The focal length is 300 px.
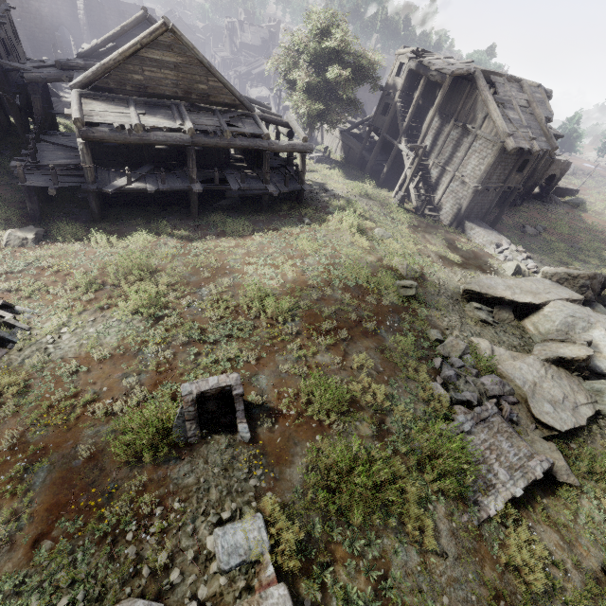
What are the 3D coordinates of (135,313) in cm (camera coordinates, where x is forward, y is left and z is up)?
(1036, 571, -37)

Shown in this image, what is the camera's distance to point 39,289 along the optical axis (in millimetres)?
10930

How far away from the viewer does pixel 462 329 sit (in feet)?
43.0

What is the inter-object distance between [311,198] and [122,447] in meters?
18.4

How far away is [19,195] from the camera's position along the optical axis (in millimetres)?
15547

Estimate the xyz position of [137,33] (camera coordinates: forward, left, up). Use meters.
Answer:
(23.22, 12.66, 20.64)

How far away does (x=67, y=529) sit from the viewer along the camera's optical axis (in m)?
5.37

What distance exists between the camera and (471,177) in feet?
73.4

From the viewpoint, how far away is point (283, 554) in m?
5.24

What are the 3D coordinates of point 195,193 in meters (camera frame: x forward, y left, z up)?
(16.41, 5.82, 5.92)

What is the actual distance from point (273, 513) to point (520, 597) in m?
5.11

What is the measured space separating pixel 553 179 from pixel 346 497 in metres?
47.8

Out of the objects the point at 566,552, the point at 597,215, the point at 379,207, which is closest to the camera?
the point at 566,552

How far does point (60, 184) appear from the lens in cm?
1363

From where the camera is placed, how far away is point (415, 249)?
17.9m

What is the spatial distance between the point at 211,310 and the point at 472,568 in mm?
9624

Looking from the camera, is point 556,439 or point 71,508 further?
point 556,439

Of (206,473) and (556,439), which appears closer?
(206,473)

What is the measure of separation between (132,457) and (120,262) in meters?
7.76

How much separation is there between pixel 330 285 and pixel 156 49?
44.9 feet

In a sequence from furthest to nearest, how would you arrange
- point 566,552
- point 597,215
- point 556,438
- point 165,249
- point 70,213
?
1. point 597,215
2. point 70,213
3. point 165,249
4. point 556,438
5. point 566,552

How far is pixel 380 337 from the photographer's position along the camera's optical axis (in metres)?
10.8
